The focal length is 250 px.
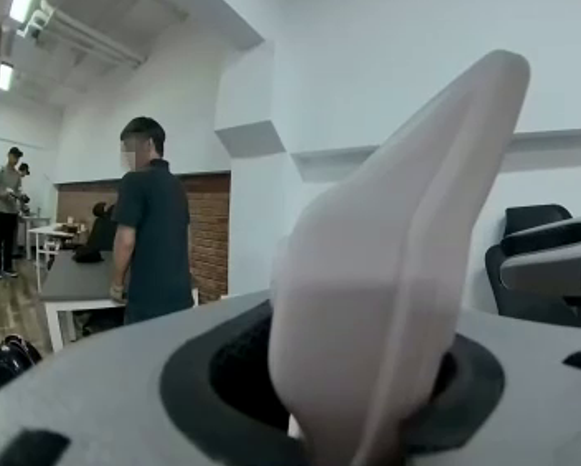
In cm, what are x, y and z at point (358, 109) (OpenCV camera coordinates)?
(33.6, -60.5, 109.0)

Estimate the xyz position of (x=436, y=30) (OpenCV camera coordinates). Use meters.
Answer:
(0.730, -0.989, 0.831)

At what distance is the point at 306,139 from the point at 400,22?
0.848 metres

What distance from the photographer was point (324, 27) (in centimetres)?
113.2

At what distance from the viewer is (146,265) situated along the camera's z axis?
103.8 centimetres

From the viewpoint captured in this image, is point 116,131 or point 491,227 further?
point 116,131

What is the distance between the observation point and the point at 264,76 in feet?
3.816

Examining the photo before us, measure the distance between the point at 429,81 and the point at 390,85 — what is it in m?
0.199

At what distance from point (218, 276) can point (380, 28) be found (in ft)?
6.454

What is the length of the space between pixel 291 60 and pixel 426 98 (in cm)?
84.2

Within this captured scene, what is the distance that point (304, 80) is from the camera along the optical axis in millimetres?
1226

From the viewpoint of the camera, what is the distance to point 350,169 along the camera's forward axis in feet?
4.267

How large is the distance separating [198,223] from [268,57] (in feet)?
4.460

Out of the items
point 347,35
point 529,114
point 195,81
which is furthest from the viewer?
point 195,81

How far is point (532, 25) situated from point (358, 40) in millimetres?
955

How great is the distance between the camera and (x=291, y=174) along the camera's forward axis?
4.437 feet

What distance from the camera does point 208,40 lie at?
5.639 ft

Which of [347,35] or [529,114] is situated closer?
[529,114]

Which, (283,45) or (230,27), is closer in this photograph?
(230,27)

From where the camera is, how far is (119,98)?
2.574 m

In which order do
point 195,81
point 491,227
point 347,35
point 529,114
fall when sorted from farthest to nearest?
point 195,81 → point 347,35 → point 491,227 → point 529,114

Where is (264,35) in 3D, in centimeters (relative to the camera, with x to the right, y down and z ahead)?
(-18.7, -111.8, 114.1)

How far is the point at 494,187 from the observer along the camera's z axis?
93.2 centimetres
